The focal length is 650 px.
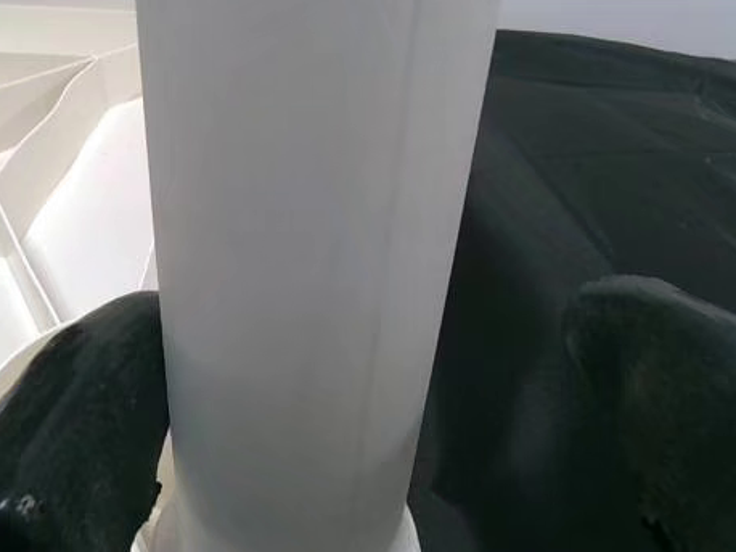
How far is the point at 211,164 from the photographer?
0.203 ft

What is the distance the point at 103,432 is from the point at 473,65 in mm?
53

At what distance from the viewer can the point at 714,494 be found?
6.9 centimetres

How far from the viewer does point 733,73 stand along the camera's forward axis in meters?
0.544

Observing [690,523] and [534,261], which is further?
[534,261]

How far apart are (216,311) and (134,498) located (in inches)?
0.90

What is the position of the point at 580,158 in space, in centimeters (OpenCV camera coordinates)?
(11.6, -6.5, 36.0)

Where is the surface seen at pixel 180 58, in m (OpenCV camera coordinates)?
(-0.018, -0.020, 0.059)

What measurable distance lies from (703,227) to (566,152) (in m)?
0.091

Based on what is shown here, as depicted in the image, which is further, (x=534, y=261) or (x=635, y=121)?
(x=635, y=121)

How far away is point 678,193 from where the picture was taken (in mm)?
332

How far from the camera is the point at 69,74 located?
1.151 feet

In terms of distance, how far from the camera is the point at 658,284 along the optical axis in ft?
0.313

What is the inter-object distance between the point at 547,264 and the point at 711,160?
0.664ft

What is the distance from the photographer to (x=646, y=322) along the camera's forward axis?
0.276 ft

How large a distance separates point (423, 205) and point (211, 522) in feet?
0.172

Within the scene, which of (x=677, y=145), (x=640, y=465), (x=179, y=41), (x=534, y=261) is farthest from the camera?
(x=677, y=145)

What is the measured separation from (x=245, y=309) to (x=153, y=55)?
0.027m

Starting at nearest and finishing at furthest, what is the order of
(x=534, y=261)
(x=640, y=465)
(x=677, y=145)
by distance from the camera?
(x=640, y=465)
(x=534, y=261)
(x=677, y=145)

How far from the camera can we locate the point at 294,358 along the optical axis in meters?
0.070

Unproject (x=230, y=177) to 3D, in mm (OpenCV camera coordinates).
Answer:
(-13, -10, 62)

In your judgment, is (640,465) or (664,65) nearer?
(640,465)

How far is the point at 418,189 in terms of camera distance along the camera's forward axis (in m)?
0.065
